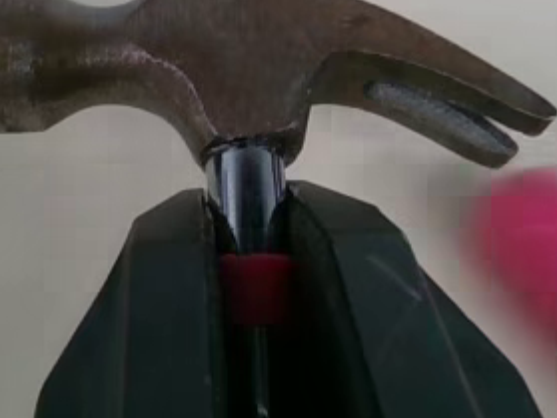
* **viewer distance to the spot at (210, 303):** 0.07 m
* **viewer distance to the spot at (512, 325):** 0.13 m
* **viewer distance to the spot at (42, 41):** 0.09 m
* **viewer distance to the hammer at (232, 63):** 0.10 m
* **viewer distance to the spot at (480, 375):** 0.07 m
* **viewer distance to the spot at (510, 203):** 0.14 m
